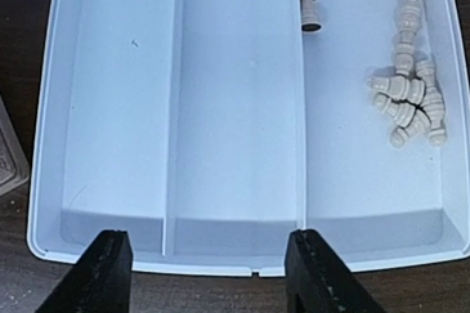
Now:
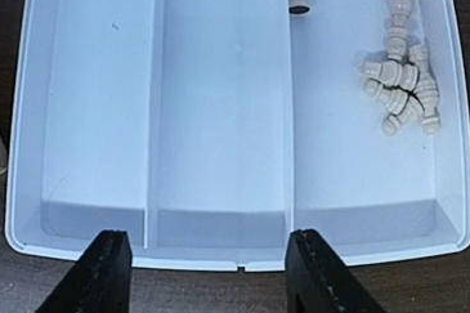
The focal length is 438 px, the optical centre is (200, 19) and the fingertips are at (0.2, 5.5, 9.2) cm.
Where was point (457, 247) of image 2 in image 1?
[463, 254]
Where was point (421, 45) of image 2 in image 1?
[428, 61]
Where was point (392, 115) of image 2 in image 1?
[400, 128]
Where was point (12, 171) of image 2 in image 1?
[35, 181]
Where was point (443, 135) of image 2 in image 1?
[449, 147]
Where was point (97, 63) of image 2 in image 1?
[117, 78]
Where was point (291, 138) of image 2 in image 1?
[304, 149]
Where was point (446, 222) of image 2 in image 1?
[452, 230]
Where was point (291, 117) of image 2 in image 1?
[304, 130]
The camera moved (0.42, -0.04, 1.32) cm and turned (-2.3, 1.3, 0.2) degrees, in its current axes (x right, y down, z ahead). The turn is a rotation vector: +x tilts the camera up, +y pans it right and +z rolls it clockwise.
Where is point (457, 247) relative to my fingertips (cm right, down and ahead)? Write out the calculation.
Same point in image 1: (463, 254)
Lens distortion: too large to triangulate
Estimated depth ≈ 19.4 cm
Right of the camera ≈ 14.5 cm
Down from the camera ≈ 12.9 cm
Offset = (right, down, depth) - fingertips = (14.5, 12.9, 19.4) - (0.2, 5.5, 9.2) = (14.3, 7.4, 10.2) cm
Would the fingertips close on that exact spot? no
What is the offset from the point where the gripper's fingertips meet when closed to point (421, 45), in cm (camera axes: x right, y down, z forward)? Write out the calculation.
Same point in image 1: (428, 61)
Lens distortion: too large to triangulate
Estimated depth ≈ 26.2 cm
Right of the camera ≈ 14.5 cm
Down from the camera ≈ 1.7 cm
Offset = (right, down, depth) - fingertips = (14.5, 1.7, 26.2) - (0.2, 5.5, 9.2) = (14.3, -3.8, 17.0) cm
Would the fingertips close on that exact spot? no
